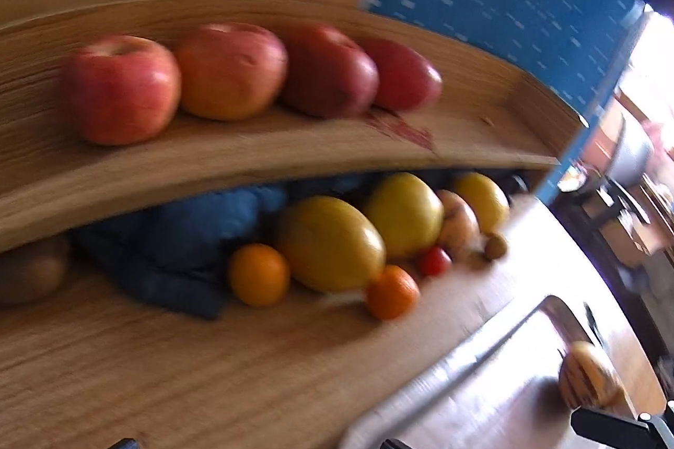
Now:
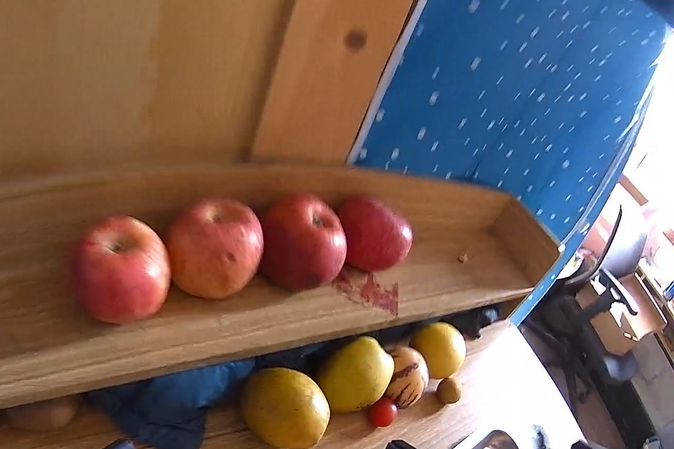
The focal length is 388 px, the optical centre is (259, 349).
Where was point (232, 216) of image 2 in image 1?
[246, 29]
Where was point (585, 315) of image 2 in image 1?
[594, 224]
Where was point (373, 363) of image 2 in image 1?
[420, 198]
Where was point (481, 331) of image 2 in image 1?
[512, 199]
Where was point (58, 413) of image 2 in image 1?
[46, 271]
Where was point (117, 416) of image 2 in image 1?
[119, 269]
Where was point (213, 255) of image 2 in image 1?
[230, 57]
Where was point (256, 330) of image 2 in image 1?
[285, 150]
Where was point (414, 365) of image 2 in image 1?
[460, 207]
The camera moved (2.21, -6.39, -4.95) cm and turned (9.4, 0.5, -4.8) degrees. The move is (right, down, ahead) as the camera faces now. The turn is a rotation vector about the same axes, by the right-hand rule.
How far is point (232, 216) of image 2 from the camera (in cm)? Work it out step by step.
In image 1: (246, 29)
Lens distortion: too large to triangulate
Depth by eye ≈ 23.7 cm
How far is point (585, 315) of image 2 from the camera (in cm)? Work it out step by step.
In image 1: (594, 224)
Lens distortion: too large to triangulate
Depth by eye ≈ 110.8 cm
